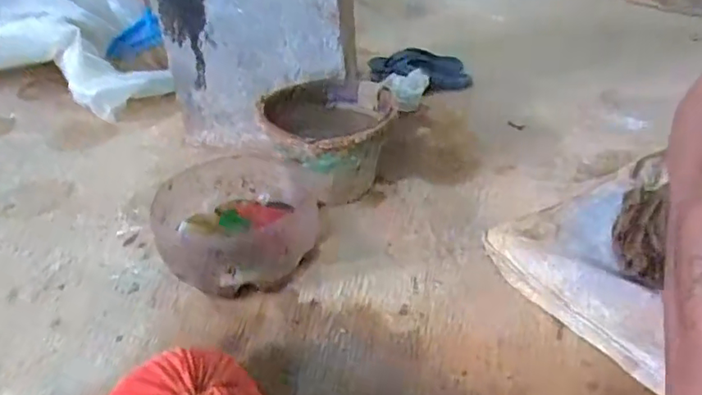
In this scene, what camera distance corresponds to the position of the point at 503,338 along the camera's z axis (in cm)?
75.3

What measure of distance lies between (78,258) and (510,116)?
1051mm

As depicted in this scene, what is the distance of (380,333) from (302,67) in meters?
0.583

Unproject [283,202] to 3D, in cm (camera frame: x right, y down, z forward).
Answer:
(-12.0, 0.8, 100.0)

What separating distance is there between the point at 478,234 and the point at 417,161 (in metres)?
0.233

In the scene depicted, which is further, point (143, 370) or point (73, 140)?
point (73, 140)

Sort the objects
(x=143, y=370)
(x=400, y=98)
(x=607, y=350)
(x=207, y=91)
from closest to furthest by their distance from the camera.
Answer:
1. (x=143, y=370)
2. (x=607, y=350)
3. (x=207, y=91)
4. (x=400, y=98)

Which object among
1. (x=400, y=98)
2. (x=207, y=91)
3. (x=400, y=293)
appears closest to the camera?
(x=400, y=293)

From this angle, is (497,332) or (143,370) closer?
(143,370)

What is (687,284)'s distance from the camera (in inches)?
17.01

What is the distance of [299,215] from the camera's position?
34.82 inches

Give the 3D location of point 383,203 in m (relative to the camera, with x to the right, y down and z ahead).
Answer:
(0.058, 0.011, 1.006)

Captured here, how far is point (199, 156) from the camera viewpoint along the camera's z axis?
120.1 centimetres

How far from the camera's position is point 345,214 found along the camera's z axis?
969 millimetres

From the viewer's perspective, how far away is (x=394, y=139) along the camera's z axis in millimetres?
1107

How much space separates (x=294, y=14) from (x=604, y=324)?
768 millimetres

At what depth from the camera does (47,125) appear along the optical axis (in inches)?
56.70

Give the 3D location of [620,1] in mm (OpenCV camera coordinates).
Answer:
(999, -729, 2092)

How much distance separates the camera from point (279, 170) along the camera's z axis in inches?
38.42

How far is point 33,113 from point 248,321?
1.027m

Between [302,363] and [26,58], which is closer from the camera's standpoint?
[302,363]

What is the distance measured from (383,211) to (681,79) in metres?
0.834

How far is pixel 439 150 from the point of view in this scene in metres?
1.089
